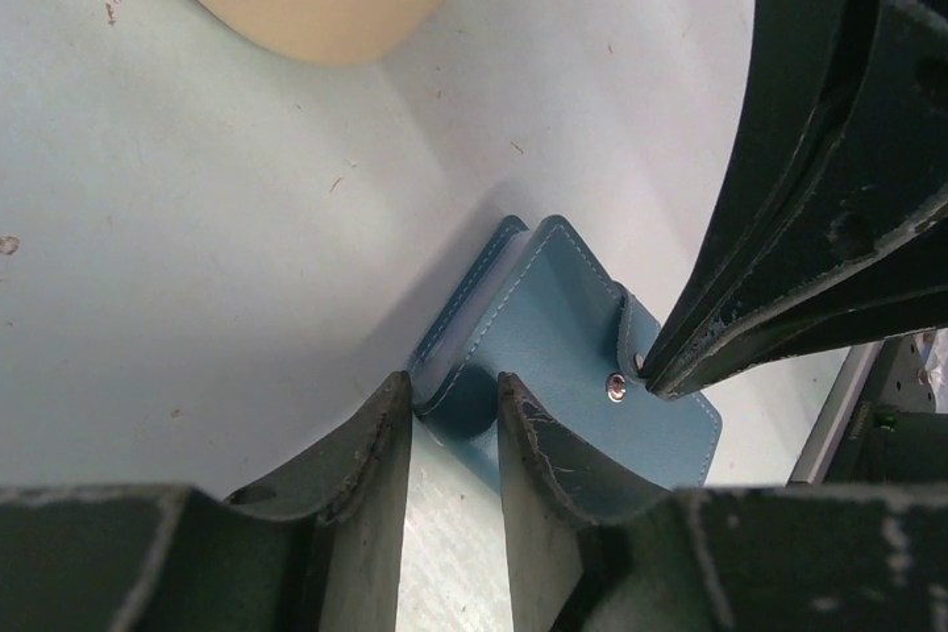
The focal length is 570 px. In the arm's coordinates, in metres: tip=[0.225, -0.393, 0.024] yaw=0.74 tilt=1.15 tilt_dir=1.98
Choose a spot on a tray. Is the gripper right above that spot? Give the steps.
Tray: pixel (319, 25)
Spot straight below the gripper: (453, 385)
Error right in the image ≈ -0.045 m
Error up in the image ≈ 0.078 m
Image right, in the arm's axes = (cos(yaw), sin(yaw)) = (cos(0.74), sin(0.74)) = (0.738, 0.674)
Image up, in the arm's axes = (-sin(yaw), cos(yaw)) = (-0.674, 0.738)
Move = error right · image right + error up · image up = -0.045 · (0.738, 0.674) + 0.078 · (-0.674, 0.738) = (-0.086, 0.027) m
Target = tip + move = (0.225, -0.393) + (-0.086, 0.027) = (0.139, -0.366) m
Length of the move = √((-0.086)² + 0.027²) = 0.090 m
Lined up (within 0.02 m)? 0.090 ≥ 0.02, so no
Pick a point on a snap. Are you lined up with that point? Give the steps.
Snap: pixel (616, 386)
Spot straight below the gripper: (453, 385)
Error right in the image ≈ 0.053 m
Error up in the image ≈ 0.000 m
Image right, in the arm's axes = (cos(yaw), sin(yaw)) = (cos(0.74), sin(0.74)) = (0.738, 0.674)
Image up, in the arm's axes = (-sin(yaw), cos(yaw)) = (-0.674, 0.738)
Move = error right · image right + error up · image up = 0.053 · (0.738, 0.674) + 0.000 · (-0.674, 0.738) = (0.039, 0.036) m
Target = tip + move = (0.225, -0.393) + (0.039, 0.036) = (0.264, -0.357) m
Length of the move = √(0.039² + 0.036²) = 0.053 m
Lined up (within 0.02 m)? 0.053 ≥ 0.02, so no
